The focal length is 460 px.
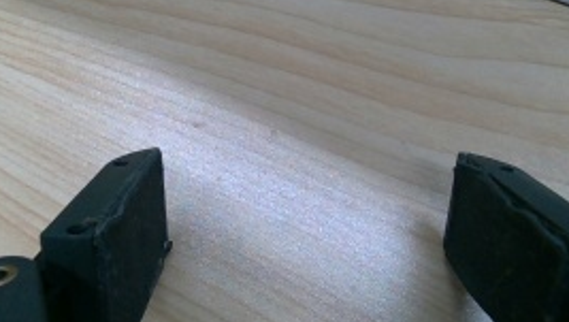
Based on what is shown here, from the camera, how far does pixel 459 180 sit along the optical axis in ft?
0.30

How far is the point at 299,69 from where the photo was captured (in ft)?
0.43

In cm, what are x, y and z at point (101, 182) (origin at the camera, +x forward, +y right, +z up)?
(7.7, -3.1, -0.4)

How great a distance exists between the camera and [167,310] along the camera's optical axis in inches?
3.83

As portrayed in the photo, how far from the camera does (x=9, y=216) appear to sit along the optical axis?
10.6cm

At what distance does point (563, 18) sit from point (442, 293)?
9.9 centimetres

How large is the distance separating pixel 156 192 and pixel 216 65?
0.06 metres

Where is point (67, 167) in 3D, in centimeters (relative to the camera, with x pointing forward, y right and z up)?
(11.3, -5.4, -0.2)

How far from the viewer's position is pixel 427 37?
139 mm

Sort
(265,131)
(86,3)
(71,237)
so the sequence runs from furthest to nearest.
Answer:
(86,3) > (265,131) > (71,237)

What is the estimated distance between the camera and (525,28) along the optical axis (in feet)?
0.47

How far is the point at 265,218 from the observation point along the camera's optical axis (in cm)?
10.9

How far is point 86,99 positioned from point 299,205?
0.07 metres

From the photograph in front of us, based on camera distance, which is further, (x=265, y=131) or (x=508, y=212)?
(x=265, y=131)

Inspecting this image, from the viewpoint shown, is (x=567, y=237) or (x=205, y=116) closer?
(x=567, y=237)

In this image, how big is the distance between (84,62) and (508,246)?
11.6 cm

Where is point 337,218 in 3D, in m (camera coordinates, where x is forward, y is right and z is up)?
(0.109, 0.012, -0.014)

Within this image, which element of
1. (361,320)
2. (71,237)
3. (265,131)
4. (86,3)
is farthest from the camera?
(86,3)

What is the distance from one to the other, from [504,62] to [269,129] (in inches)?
2.81

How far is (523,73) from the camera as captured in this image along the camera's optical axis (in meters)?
0.13

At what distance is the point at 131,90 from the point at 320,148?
5.4 cm

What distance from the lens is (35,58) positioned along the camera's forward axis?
0.427ft

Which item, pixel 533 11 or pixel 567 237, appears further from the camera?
pixel 533 11
